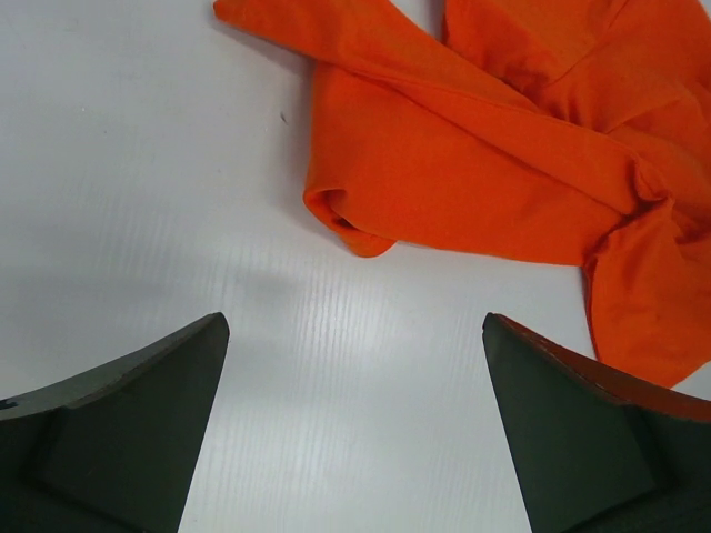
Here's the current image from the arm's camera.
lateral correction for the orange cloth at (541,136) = 12.3 cm to the right
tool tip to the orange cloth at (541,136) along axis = 17.2 cm
